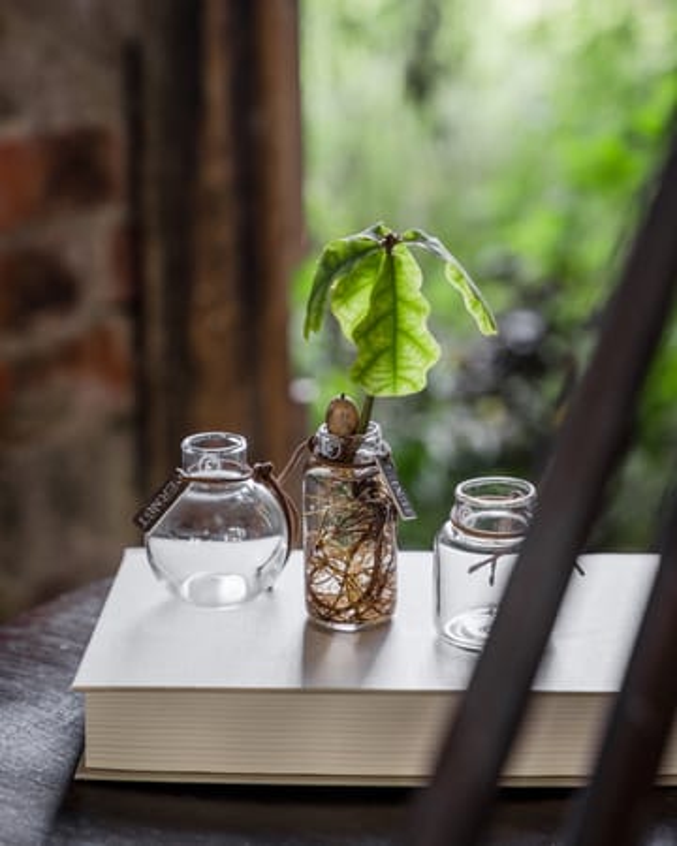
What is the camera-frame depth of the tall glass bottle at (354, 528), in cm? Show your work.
Opposite edges: (371, 423), (371, 627)
Real size across the line of sight: about 9.4 cm
Size in pixels = 627 - 423 = 204 px
Focal length: about 1950 px
Depth = focal length * real size / size in pixels = 1950 * 9.4 / 204 = 89.9 cm
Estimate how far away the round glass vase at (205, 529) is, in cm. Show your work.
Opposite edges: (214, 432), (214, 607)
Real size across the line of sight: about 8.2 cm
Size in pixels = 607 - 432 = 175 px
Depth = focal length * real size / size in pixels = 1950 * 8.2 / 175 = 91.4 cm
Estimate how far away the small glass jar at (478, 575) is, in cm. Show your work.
Opposite edges: (510, 476), (448, 643)
Real size across the line of sight: about 8.1 cm
Size in pixels = sqrt((510 - 448)^2 + (643 - 476)^2) = 178 px
Depth = focal length * real size / size in pixels = 1950 * 8.1 / 178 = 88.7 cm
